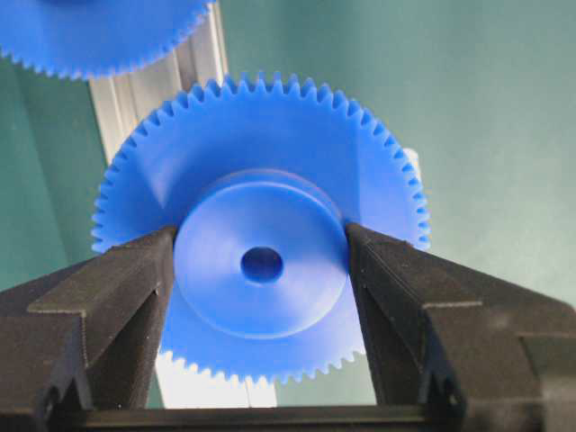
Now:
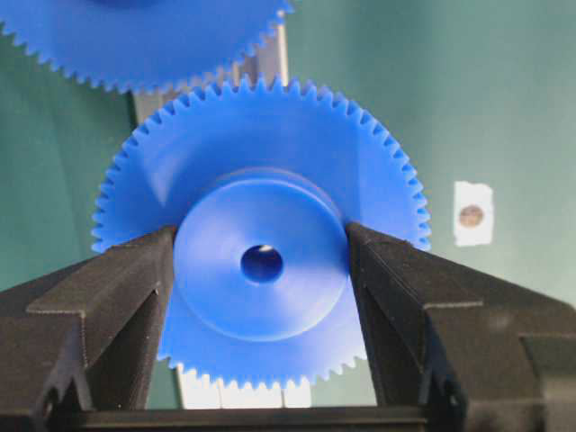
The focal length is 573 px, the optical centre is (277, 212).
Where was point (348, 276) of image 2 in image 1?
moved
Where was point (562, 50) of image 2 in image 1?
[468, 27]
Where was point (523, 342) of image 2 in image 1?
on the gripper
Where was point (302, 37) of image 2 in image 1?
[238, 25]
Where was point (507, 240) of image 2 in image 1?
[435, 201]
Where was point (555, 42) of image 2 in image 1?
[461, 20]
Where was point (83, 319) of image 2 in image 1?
on the gripper
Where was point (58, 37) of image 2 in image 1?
[18, 32]
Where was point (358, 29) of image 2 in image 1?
[286, 16]
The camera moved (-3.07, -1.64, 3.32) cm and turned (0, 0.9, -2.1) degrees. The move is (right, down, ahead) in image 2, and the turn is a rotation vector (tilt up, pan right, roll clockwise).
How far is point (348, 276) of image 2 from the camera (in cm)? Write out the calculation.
In image 1: it moved, so can't triangulate
Depth: about 15.8 cm
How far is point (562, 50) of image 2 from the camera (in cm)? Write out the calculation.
In image 1: (468, 27)
Lens distortion: small
Without the rotation = (468, 27) rotated by (0, -0.9, 2.1) degrees = (465, 35)
Shift in x = 465 - 562 = -97 px
Pixels from centre = 465 - 277 = 188 px
Depth = (focal length * move right - pixels from centre * move ahead) / shift = (573 * (-3.07) - 188 * 3.32) / (-97) = (-1759.11 - 624.16) / (-97) = -2383.27 / (-97) = 24.6 cm
